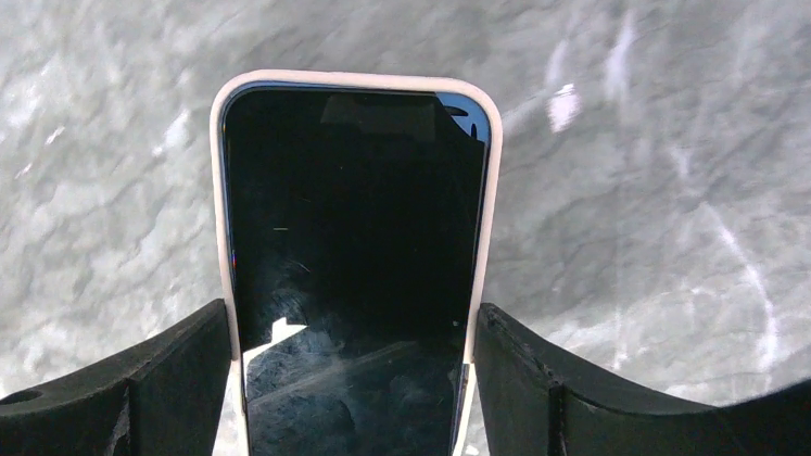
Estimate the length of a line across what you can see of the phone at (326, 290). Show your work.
Actual size ≈ 7.5 cm
Endpoints: (224, 288), (480, 295)
Size in the image = √((480 − 224)² + (295 − 288)²) = 256 px
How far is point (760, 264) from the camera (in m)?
0.139
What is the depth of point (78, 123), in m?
0.138
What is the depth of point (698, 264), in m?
0.140
